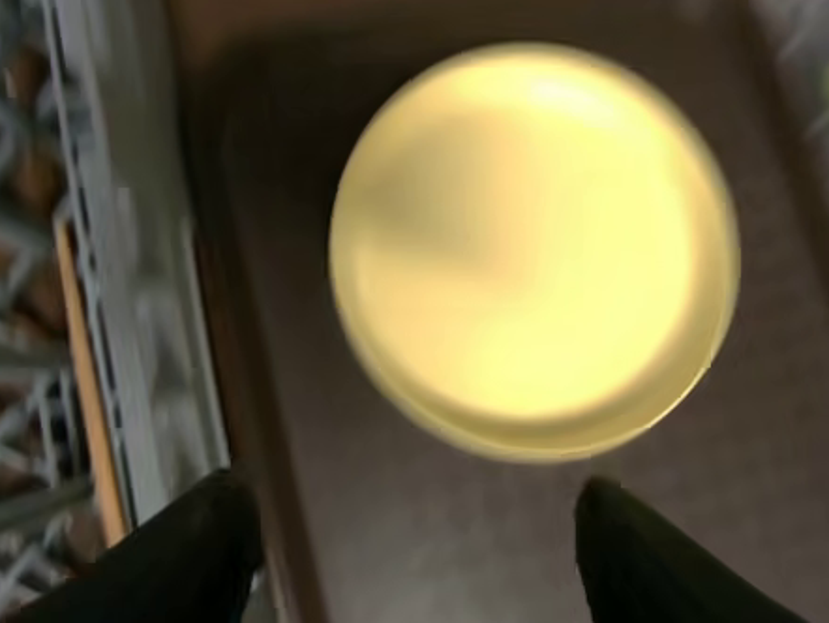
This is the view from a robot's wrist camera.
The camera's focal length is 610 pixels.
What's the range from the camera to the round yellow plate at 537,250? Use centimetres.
about 29.7 cm
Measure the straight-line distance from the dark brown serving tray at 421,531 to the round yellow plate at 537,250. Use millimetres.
about 141 mm
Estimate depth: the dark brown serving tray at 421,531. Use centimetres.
about 27.1 cm
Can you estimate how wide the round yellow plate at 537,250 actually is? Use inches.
about 7.7 in
